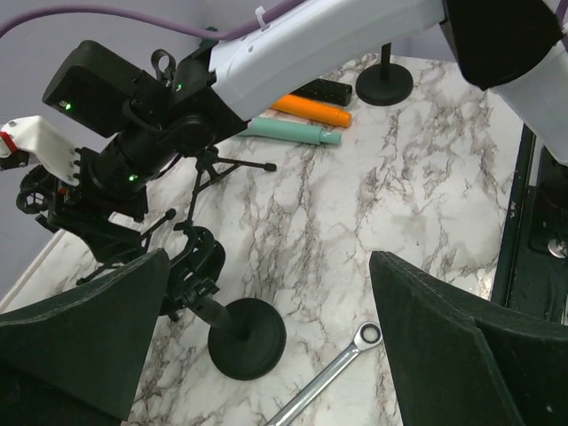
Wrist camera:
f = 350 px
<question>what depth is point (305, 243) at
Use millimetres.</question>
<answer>~546 millimetres</answer>
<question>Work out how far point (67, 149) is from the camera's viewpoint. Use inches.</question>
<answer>~14.5 inches</answer>
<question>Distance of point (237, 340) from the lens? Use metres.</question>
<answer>~0.472 metres</answer>
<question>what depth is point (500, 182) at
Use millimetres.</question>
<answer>~539 millimetres</answer>
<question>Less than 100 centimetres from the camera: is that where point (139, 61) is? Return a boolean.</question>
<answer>True</answer>
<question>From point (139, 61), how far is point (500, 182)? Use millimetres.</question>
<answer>~719 millimetres</answer>
